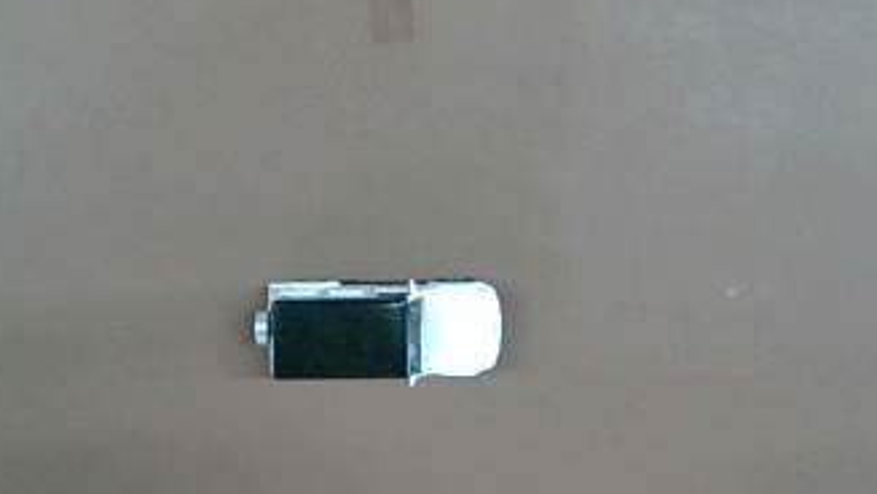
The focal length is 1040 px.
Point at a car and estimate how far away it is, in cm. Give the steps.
Pixel: (414, 331)
Edge pixels: (256, 331), (500, 331)
Apparent span = 500 − 256 = 244 px
True span ≈ 13.1 cm
Depth = focal length × true span / apparent span = 1040 × 13.1 / 244 = 55.8 cm
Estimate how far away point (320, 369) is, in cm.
54.8
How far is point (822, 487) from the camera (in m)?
0.601
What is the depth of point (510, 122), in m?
0.574
